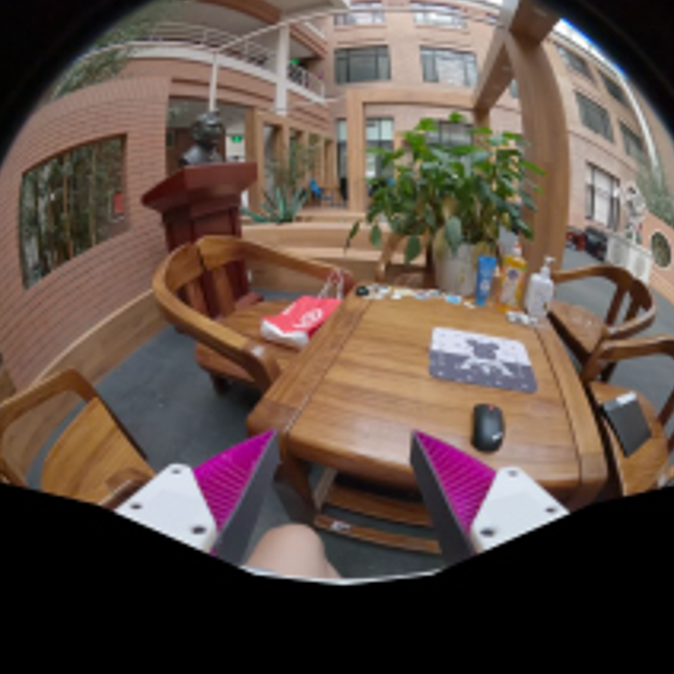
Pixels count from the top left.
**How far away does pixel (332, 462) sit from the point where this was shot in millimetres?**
417

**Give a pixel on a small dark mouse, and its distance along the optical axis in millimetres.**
(488, 430), 377 mm

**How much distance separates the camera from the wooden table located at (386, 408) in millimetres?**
474

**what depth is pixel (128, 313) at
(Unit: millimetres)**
1579

